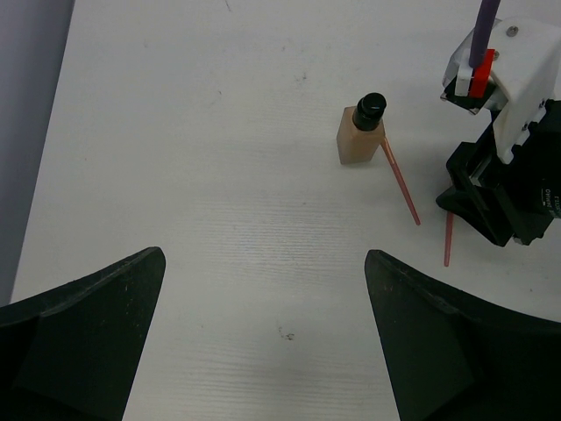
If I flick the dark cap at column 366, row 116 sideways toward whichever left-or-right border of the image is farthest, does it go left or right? left
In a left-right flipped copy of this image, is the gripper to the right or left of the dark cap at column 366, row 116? right
